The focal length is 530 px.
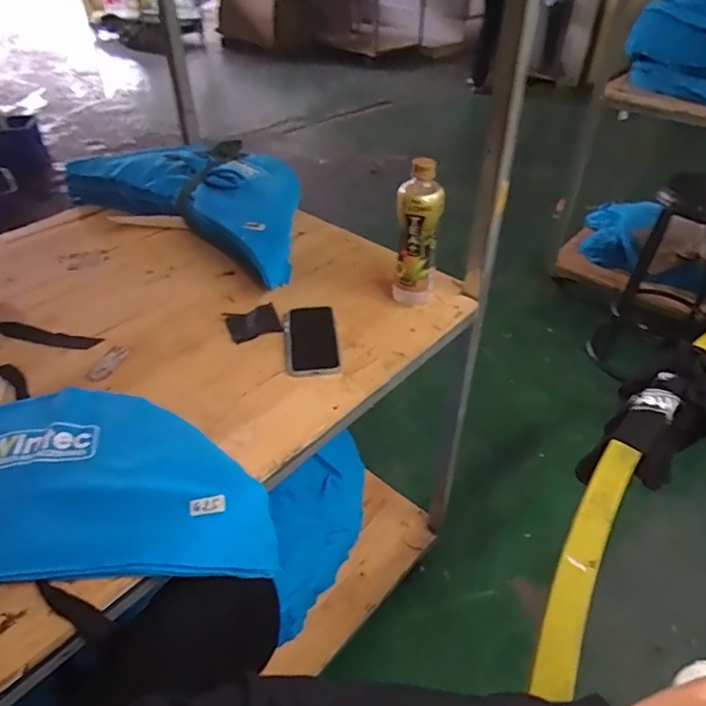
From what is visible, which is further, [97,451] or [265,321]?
[265,321]

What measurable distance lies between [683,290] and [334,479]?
167.2cm

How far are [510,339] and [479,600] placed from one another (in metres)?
1.119

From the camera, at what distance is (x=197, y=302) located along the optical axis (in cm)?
87.7

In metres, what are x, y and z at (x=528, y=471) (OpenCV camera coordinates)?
(0.509, 0.343, 1.551)

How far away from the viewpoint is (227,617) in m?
0.602

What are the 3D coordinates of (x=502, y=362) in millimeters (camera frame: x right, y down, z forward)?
(593, 38, 2118)

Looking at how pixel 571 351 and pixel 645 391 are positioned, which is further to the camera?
pixel 571 351

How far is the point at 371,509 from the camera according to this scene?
1340 millimetres

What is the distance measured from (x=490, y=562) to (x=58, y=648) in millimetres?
1110

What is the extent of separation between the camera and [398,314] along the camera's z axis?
0.827 meters

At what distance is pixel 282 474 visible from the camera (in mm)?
631

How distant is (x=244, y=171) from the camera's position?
99.9cm

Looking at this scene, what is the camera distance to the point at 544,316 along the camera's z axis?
7.027 feet

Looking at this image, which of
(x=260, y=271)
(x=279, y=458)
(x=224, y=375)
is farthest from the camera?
(x=260, y=271)

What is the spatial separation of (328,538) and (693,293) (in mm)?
1739

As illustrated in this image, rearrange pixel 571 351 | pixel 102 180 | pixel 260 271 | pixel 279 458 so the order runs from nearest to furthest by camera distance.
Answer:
pixel 279 458 < pixel 260 271 < pixel 102 180 < pixel 571 351

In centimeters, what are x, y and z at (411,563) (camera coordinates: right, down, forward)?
(13.6, 48.8, 123.7)

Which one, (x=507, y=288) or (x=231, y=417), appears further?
(x=507, y=288)

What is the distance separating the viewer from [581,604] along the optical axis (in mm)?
609

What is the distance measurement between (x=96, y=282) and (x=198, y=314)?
180 millimetres

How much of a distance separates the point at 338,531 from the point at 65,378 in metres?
0.552

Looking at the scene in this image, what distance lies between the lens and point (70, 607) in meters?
0.502
